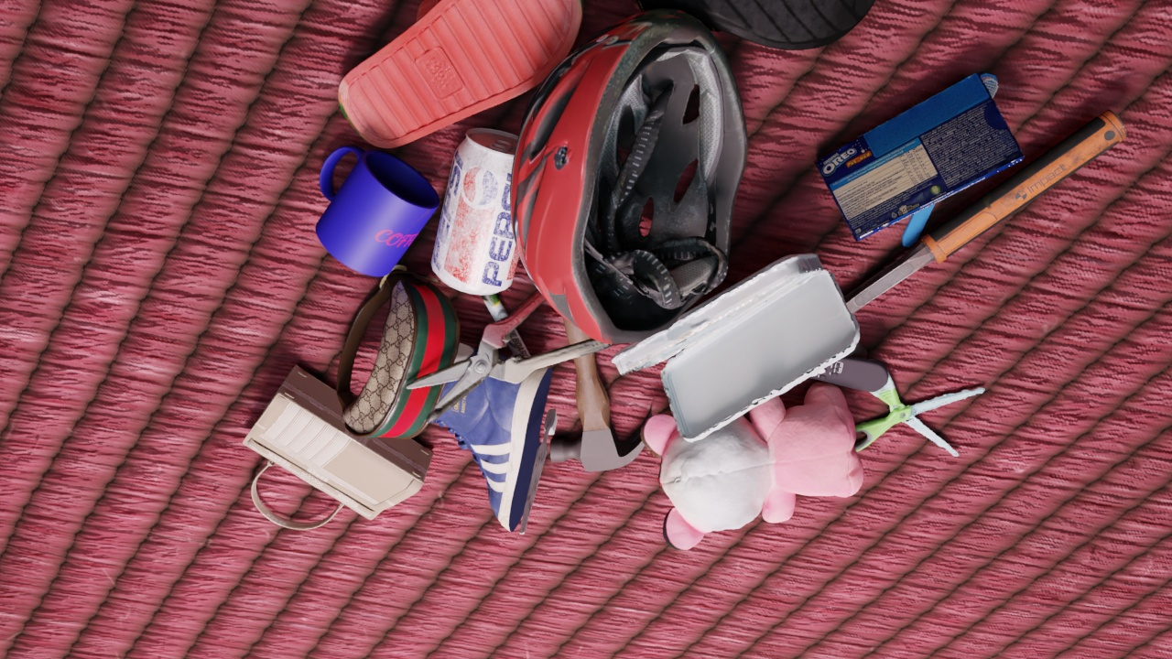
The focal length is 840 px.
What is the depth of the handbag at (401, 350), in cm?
80.6
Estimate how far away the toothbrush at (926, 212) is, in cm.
76.2
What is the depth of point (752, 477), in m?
0.809
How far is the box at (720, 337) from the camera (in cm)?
77.7
